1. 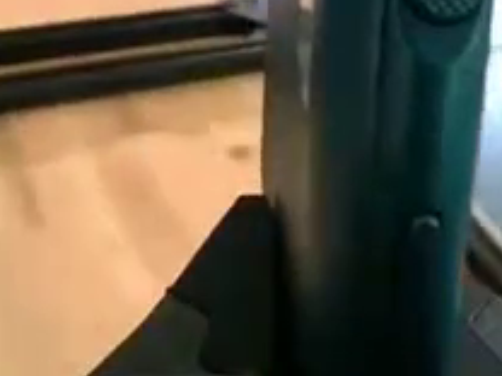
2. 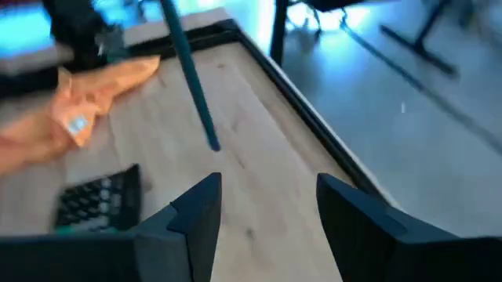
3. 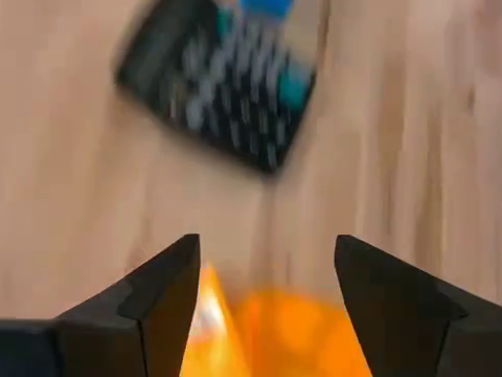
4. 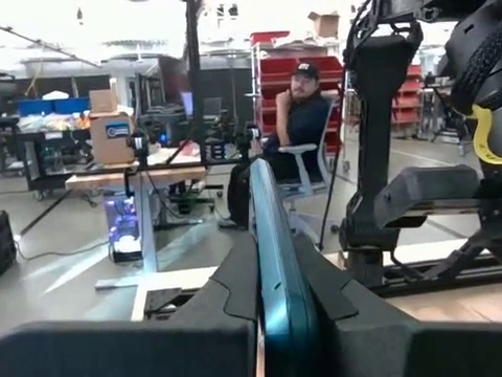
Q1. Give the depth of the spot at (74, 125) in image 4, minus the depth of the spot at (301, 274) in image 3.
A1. 315.3 cm

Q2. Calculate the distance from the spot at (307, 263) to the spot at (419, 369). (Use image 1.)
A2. 1.3 cm

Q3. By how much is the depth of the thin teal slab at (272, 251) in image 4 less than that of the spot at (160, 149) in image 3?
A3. 17.8 cm

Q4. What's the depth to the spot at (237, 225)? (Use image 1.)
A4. 9.5 cm

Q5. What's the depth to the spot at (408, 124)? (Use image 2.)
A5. 162.3 cm

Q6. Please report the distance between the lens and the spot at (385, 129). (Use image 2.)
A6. 159.3 cm

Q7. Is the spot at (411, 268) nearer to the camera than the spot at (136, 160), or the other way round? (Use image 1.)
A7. the spot at (411, 268)

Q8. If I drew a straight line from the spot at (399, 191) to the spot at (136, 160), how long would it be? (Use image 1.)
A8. 46.6 cm

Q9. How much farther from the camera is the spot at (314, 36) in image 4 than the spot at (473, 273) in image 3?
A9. 396.5 cm

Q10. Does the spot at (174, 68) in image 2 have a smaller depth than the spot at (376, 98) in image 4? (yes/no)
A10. no

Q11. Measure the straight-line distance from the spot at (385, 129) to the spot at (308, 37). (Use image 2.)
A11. 106.2 cm

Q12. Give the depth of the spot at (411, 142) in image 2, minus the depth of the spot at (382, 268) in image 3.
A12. 145.5 cm

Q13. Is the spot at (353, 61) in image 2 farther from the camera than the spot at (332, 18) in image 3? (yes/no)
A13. yes

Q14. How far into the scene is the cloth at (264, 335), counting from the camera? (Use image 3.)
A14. 23.7 cm

